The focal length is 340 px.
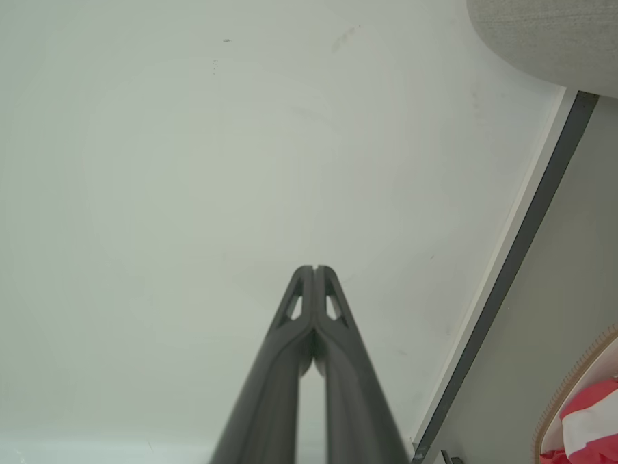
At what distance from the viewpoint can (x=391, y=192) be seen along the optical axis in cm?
59.6

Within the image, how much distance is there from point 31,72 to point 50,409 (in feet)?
2.68

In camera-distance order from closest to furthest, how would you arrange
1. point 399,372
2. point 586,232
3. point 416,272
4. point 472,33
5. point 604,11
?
point 604,11
point 472,33
point 586,232
point 416,272
point 399,372

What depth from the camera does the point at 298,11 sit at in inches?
18.38

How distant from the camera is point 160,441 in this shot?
91.7 centimetres

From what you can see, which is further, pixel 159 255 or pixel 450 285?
pixel 450 285

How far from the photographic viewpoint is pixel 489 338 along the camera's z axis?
0.76 m

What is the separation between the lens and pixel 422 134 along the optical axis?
55.1cm

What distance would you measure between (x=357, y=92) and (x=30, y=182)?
1.810ft

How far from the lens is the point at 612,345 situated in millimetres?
338

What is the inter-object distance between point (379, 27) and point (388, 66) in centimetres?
5.1

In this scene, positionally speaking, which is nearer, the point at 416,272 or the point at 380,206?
the point at 380,206

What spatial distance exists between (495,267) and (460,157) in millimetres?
258

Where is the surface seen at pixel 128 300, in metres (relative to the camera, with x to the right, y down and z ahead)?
(-0.369, 0.140, 0.682)

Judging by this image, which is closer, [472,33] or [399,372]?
[472,33]

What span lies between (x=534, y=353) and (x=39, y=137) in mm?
946

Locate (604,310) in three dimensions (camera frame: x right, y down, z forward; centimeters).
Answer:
(46.0, 12.1, 48.4)

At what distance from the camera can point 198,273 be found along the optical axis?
66.0 cm

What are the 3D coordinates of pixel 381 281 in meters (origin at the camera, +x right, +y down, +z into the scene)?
(0.150, 0.103, 0.689)

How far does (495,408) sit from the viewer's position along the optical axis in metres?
0.71

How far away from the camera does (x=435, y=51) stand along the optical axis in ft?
1.62

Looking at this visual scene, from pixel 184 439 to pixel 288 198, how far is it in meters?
0.80

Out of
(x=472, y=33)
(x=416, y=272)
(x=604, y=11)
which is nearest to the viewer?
(x=604, y=11)
